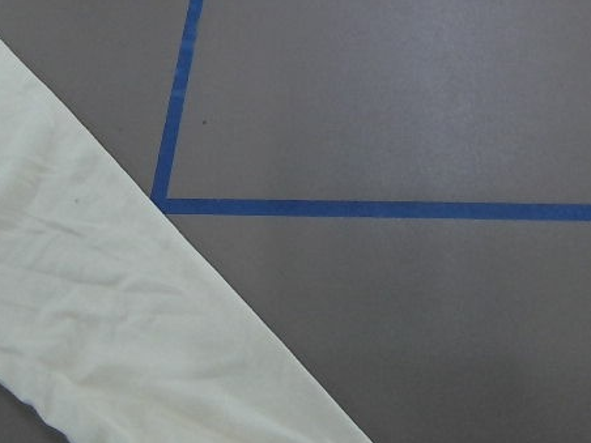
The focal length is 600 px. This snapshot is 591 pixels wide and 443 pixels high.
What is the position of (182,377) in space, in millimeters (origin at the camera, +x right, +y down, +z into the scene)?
(-59, 82, 322)

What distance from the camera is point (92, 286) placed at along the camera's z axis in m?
0.35

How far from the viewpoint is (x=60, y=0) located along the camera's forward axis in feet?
1.43

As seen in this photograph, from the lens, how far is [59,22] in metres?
0.43

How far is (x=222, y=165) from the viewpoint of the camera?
0.37 m

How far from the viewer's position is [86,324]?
0.34 meters

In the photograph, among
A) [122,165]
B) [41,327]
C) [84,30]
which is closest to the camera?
[41,327]

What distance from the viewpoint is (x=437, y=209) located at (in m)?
0.33

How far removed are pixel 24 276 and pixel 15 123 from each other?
4.22 inches

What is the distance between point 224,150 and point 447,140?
0.438ft

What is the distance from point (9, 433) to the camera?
327 mm

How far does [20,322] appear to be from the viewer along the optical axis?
1.145 feet

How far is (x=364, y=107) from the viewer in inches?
14.35

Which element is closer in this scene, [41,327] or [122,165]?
[41,327]

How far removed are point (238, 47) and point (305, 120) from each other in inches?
2.89

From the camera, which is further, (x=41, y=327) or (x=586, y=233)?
(x=41, y=327)

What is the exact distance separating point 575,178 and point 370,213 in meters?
0.12

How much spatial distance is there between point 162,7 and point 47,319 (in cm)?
22.0

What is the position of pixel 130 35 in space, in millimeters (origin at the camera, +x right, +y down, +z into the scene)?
(-111, -125, 414)

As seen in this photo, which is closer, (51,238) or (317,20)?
(51,238)

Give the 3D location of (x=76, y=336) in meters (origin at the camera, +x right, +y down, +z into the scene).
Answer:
(-0.120, 0.063, 0.340)

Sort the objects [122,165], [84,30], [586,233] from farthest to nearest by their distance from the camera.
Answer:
[84,30], [122,165], [586,233]

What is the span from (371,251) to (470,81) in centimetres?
12.3
